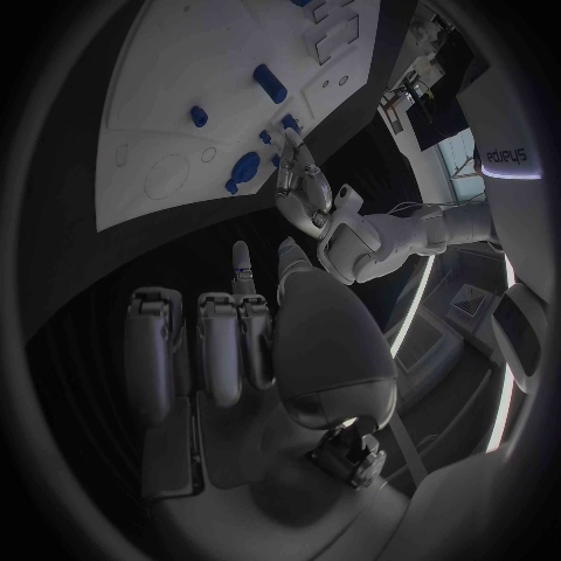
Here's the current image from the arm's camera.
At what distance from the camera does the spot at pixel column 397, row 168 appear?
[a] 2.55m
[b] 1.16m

[b]

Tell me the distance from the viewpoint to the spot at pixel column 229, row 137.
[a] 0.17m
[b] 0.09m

[a]

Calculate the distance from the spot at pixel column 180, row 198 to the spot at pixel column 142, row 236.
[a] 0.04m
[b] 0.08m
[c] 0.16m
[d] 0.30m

[b]

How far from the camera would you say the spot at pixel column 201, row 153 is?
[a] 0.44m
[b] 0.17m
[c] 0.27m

[b]

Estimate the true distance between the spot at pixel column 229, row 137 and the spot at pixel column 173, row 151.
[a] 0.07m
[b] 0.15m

[a]

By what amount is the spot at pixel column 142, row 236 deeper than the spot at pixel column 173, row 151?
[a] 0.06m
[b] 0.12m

[a]

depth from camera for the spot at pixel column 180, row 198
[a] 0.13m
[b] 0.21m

[b]

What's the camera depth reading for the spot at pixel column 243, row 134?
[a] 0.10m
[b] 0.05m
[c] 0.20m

[c]

